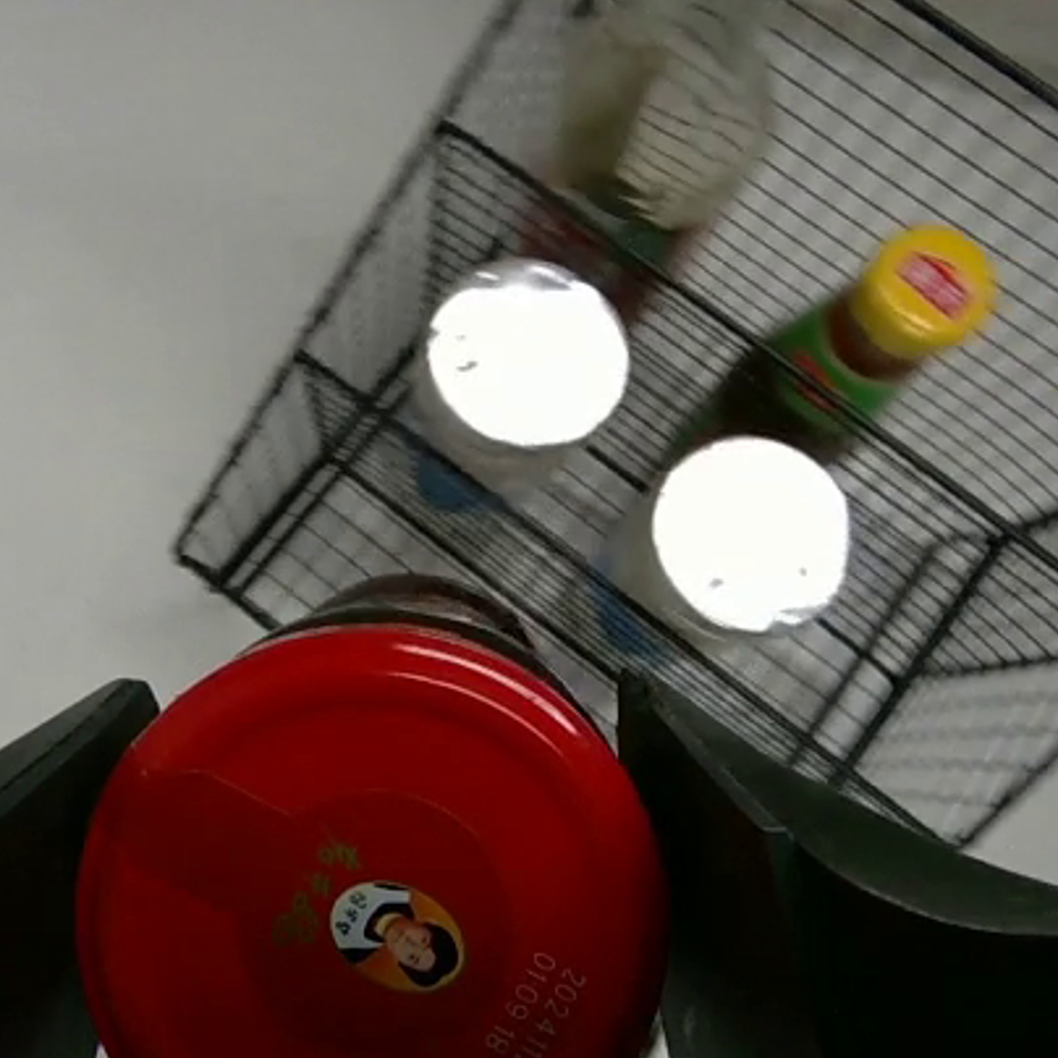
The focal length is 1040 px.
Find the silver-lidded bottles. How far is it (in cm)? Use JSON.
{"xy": [525, 354], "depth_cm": 29.5}
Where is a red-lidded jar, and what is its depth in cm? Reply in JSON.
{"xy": [370, 933], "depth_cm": 10.3}
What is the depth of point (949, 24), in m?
0.267
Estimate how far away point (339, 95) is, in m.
0.516
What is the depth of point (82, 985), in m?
0.110
